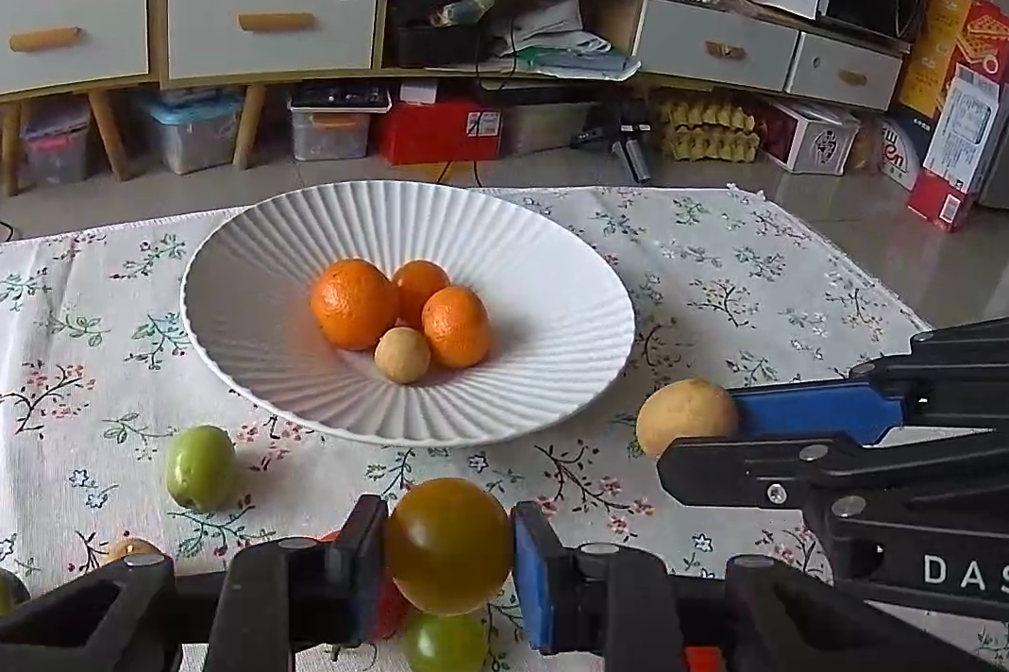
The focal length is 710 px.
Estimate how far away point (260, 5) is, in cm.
102.4
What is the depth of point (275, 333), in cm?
31.0
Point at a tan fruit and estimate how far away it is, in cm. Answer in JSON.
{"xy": [685, 408], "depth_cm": 17.7}
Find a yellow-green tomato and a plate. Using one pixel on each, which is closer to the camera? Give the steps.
Yellow-green tomato: pixel (445, 646), depth: about 20.8 cm
Plate: pixel (560, 310), depth: about 34.5 cm
Comparison: 20.8 < 34.5
Answer: yellow-green tomato
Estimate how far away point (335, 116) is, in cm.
122.3
